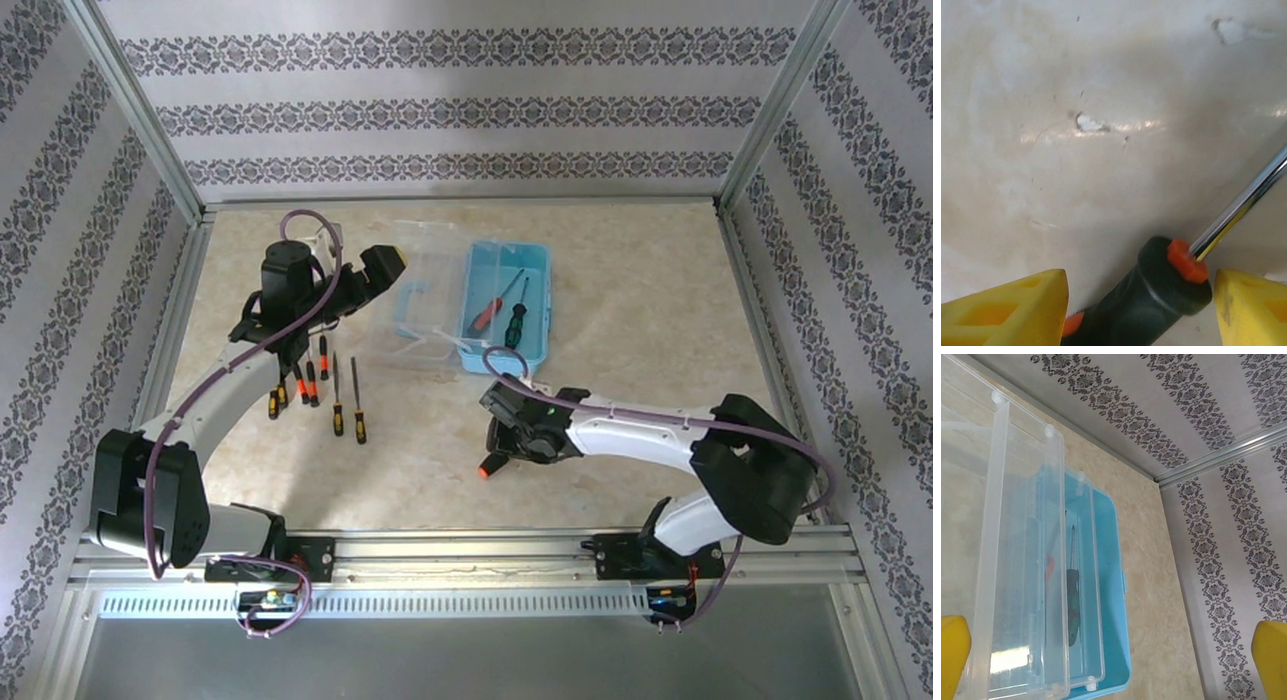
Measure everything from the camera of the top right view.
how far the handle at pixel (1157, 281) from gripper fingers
0.012 m.

